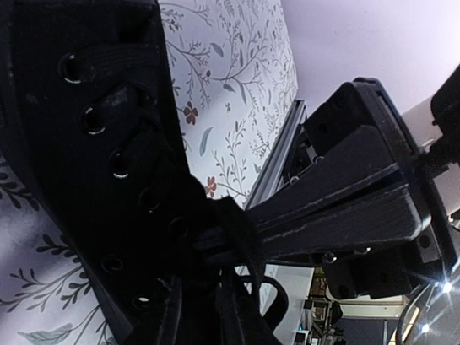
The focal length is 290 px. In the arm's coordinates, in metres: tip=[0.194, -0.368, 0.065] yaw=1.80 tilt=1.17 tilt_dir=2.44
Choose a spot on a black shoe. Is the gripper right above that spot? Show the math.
Black shoe: pixel (71, 71)
Spot straight below the gripper: (89, 256)
Offset right in the picture ≈ -0.044 m
Offset up in the picture ≈ 0.067 m
Picture right, in the arm's axes = (cos(yaw), sin(yaw)) = (cos(1.80), sin(1.80)) = (-0.227, 0.974)
Picture up, in the arm's axes = (-sin(yaw), cos(yaw)) = (-0.974, -0.227)
Move = offset right × picture right + offset up × picture up = -0.044 × (-0.227, 0.974) + 0.067 × (-0.974, -0.227) = (-0.055, -0.058) m
New position = tip + move = (0.194, -0.368) + (-0.055, -0.058) = (0.139, -0.426) m
Length of the move = √((-0.055)² + (-0.058)²) = 0.080 m
Lined up (within 0.02 m)? 0.080 ≥ 0.02, so no
